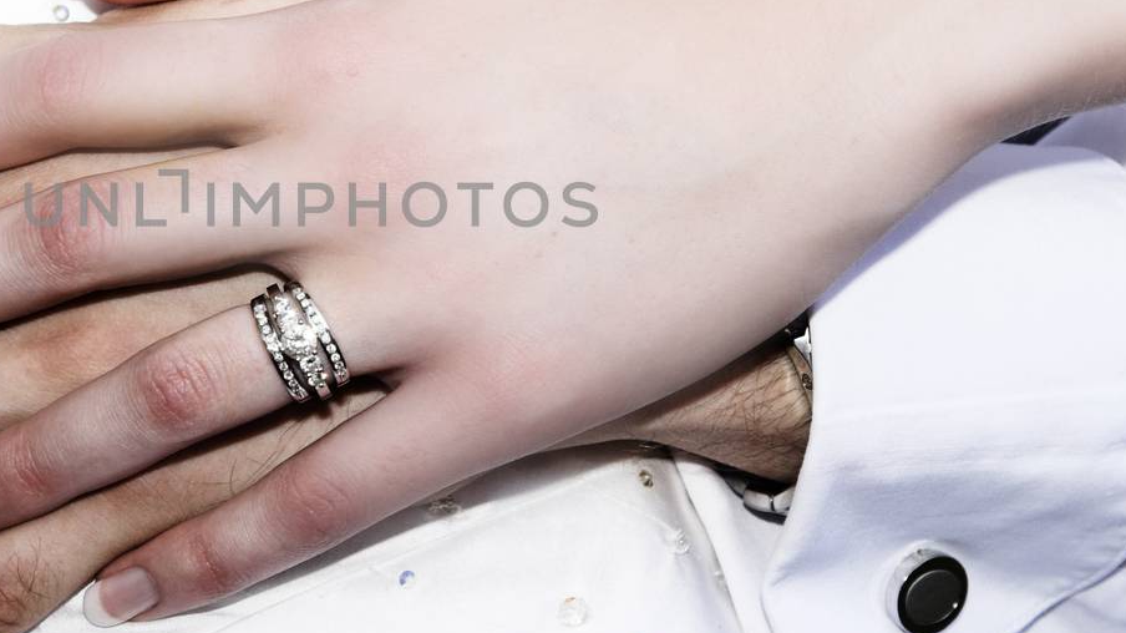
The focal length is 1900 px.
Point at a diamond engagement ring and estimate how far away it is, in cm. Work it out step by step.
Location: (299, 343)
Opposite edges: (269, 287), (329, 396)
Size in the image = √((329 − 269)² + (396 − 287)²) = 124 px
Actual size ≈ 1.8 cm
Distance from the camera = focal length × actual size / size in the image = 1900 × 1.8 / 124 = 27.6 cm
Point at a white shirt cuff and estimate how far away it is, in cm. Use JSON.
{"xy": [979, 420], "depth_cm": 29.8}
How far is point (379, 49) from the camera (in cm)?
27.9
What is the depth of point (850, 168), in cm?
27.2
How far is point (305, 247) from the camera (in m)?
0.281
